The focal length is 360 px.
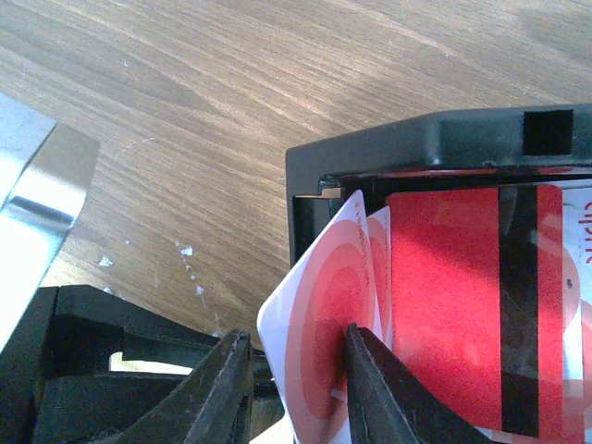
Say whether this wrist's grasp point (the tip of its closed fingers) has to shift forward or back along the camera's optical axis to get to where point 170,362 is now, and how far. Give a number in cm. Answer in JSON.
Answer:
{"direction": "forward", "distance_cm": 3.1}

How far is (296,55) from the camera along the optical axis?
140 millimetres

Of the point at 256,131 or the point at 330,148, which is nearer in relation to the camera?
the point at 330,148

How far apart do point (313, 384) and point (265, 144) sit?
9.6 cm

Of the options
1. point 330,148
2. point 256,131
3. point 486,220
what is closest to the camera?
point 330,148

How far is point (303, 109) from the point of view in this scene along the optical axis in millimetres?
142

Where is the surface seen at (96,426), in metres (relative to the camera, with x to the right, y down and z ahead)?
(-0.047, 0.048, 0.084)

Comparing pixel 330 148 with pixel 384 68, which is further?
pixel 384 68

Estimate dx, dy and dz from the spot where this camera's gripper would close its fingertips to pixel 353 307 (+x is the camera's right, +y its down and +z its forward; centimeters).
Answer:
(1.5, -1.0, 0.3)

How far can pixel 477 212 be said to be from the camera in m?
0.119

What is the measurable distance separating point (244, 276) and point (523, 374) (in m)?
0.109

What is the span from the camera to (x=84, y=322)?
112mm

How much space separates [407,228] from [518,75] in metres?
0.064

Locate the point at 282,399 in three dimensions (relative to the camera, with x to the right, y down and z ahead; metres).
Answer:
(-0.003, 0.036, 0.075)

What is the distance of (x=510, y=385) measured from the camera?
0.122 m

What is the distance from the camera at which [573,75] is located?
0.119m

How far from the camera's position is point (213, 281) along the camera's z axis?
161 mm

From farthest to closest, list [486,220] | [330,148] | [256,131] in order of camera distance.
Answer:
[256,131] > [486,220] > [330,148]

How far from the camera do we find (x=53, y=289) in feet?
0.383

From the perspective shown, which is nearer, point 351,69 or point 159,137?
point 351,69

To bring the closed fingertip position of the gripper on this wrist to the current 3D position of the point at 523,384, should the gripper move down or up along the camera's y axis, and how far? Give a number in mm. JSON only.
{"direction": "down", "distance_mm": 22}

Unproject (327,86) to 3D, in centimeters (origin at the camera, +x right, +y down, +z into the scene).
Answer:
(1.2, -5.3, 13.9)

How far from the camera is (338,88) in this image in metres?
0.138

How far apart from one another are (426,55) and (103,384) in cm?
14.5

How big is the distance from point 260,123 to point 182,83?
39 millimetres

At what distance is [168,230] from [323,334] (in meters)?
0.104

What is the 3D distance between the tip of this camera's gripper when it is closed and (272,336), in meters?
0.028
